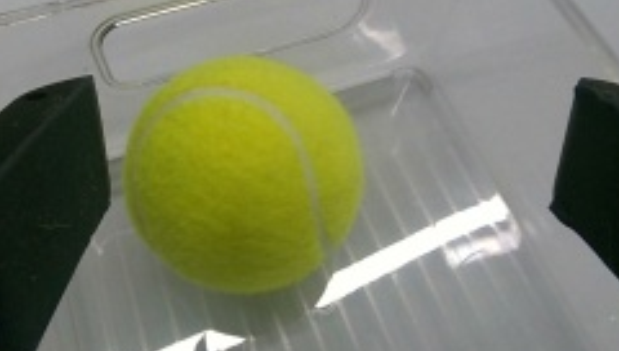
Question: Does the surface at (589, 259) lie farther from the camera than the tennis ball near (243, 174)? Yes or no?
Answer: Yes

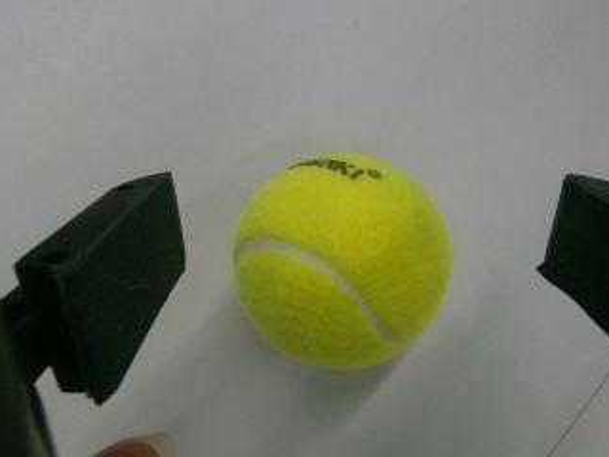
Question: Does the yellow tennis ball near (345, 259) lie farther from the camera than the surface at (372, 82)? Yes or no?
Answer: No

